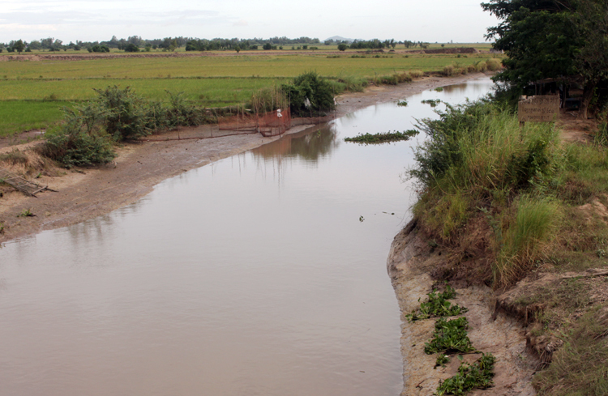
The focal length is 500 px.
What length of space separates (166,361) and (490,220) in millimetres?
4717

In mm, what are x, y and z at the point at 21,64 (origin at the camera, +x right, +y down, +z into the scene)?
(-36414, -17241, 64062)

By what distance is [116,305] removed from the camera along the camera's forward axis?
730 centimetres

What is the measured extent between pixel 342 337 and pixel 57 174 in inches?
416

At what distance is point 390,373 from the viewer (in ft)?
18.5

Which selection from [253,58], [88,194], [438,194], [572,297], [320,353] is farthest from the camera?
[253,58]

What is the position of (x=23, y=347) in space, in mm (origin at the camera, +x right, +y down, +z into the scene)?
(-3577, 1905, 6348)

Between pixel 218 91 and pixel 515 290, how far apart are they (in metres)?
27.6

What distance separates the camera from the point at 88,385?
5562 mm

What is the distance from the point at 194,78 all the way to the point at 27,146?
27522mm

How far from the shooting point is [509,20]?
21094 mm

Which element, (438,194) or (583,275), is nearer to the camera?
(583,275)

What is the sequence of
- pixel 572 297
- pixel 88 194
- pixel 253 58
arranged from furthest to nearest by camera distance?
pixel 253 58 > pixel 88 194 > pixel 572 297

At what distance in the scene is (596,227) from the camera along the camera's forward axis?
20.6 feet

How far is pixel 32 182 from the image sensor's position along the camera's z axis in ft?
40.0

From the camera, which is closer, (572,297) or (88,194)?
(572,297)

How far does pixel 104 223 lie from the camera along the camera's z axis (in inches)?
430

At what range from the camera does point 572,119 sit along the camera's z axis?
15.8 meters

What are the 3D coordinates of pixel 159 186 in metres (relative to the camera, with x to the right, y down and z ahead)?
(-4.08, -0.32, 14.01)

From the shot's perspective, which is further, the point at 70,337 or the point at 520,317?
the point at 70,337

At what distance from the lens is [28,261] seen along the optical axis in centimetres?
898

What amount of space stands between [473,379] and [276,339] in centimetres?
255

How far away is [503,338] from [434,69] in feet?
175
